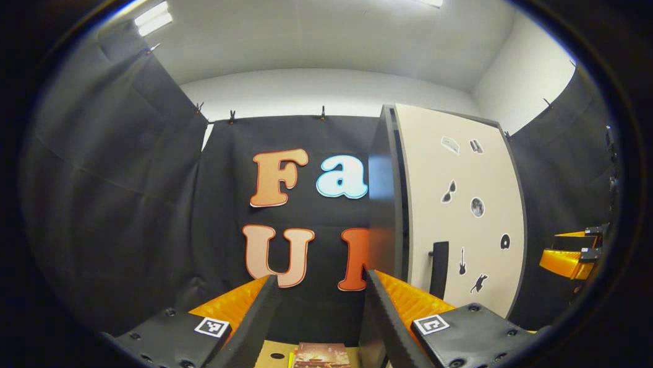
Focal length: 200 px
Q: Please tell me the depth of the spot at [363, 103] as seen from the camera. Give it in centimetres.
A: 178.1 cm
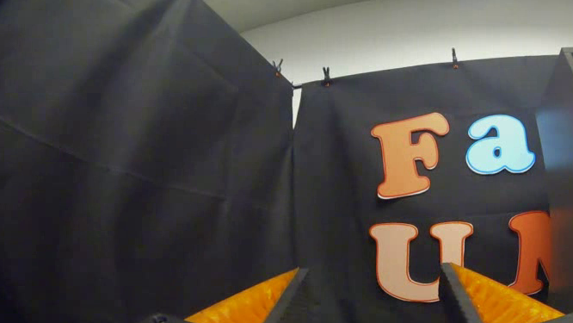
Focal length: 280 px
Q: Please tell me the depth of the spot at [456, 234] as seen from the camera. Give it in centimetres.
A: 65.5 cm
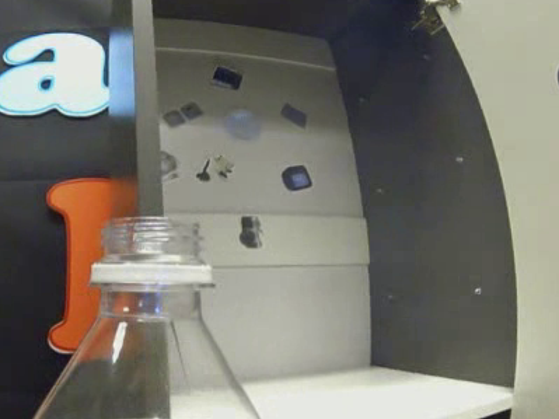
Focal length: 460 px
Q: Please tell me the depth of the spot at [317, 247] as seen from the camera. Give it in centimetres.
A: 59.3 cm
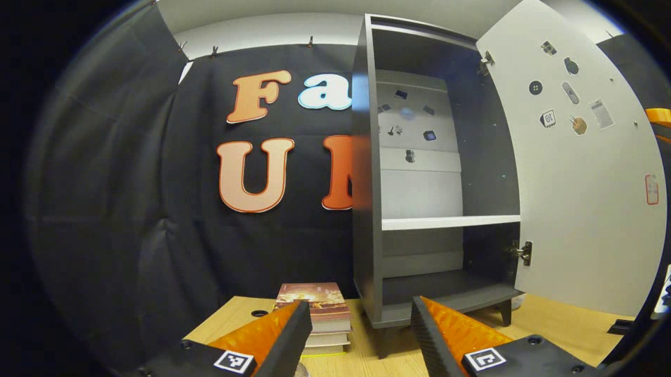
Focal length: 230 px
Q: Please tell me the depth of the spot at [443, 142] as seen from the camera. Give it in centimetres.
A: 66.5 cm
